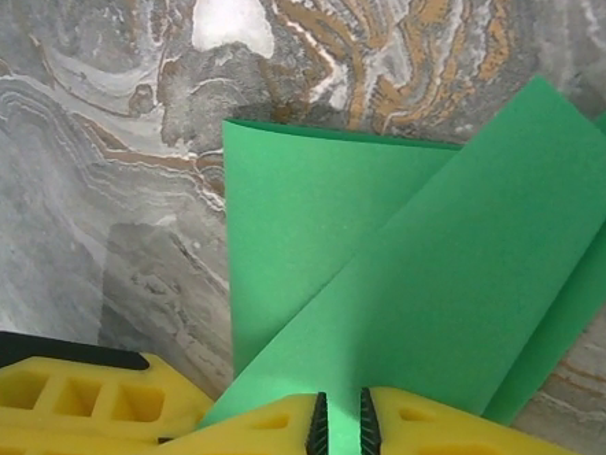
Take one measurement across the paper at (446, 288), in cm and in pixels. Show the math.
Actual span ≈ 6.4 cm
Edges: (270, 124), (544, 379)
Span in the image = √((544 - 270)² + (379 - 124)²) = 374 px
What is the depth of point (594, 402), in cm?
8.1
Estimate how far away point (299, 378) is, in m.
0.099
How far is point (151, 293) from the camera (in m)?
0.138
